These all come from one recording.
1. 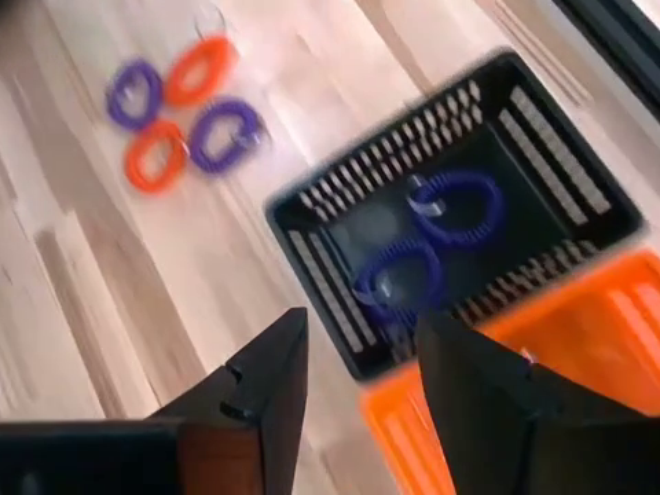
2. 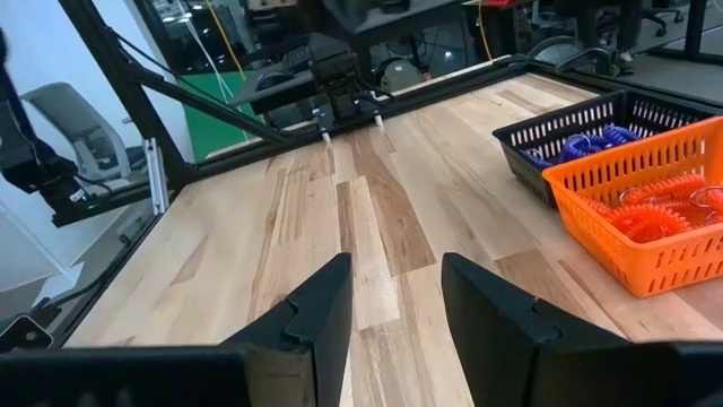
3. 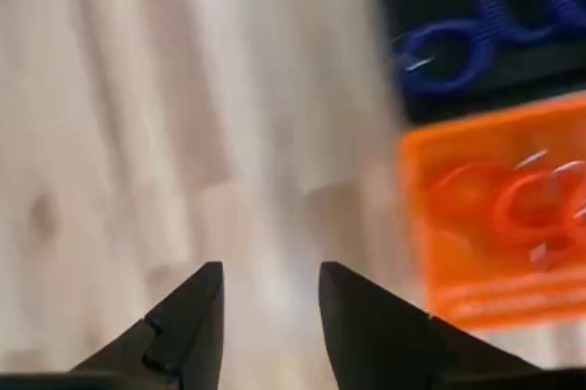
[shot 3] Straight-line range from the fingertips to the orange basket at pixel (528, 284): 0.236 m.
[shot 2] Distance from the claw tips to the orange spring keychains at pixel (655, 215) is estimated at 0.245 m.
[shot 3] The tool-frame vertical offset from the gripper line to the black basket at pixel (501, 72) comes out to 0.037 m up.
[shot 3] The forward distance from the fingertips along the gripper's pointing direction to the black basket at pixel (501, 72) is 0.189 m.
